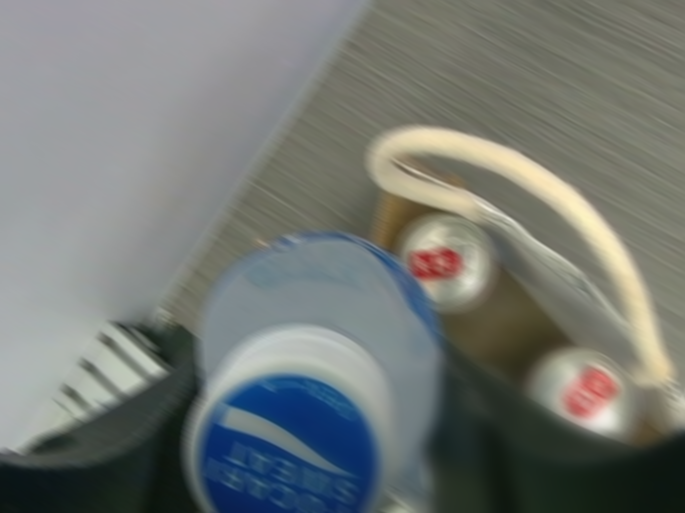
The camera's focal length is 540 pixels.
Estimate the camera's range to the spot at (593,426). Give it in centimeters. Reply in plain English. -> That's 25.5 centimeters.
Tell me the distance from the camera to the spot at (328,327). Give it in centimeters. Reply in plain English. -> It's 9.4 centimeters away.
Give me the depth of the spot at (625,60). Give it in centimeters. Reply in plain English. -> Roughly 40.3 centimeters from the viewpoint.
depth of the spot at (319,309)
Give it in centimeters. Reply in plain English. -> 9.6 centimeters, roughly.
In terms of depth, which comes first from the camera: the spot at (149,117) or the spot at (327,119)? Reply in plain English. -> The nearer one is the spot at (149,117).
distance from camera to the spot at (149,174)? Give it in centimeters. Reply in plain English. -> I'd say 39.2 centimeters.
